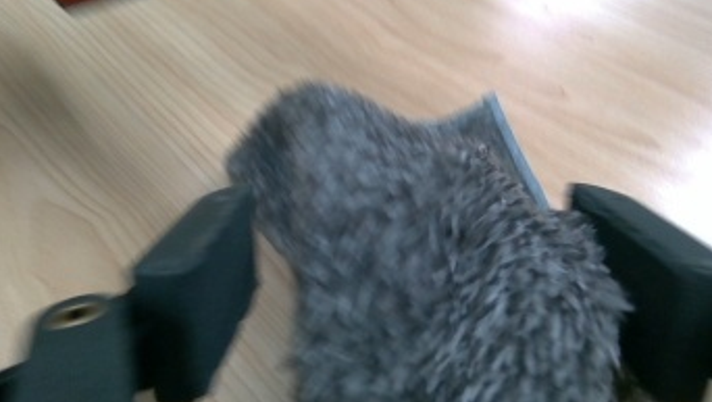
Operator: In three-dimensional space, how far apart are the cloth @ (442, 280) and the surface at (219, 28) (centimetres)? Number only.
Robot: 23.1
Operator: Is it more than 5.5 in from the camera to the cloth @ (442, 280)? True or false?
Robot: false
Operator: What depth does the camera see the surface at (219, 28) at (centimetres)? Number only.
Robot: 26.0
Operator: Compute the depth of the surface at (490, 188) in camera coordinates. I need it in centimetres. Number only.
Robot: 9.5
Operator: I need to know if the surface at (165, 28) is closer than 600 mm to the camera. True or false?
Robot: true
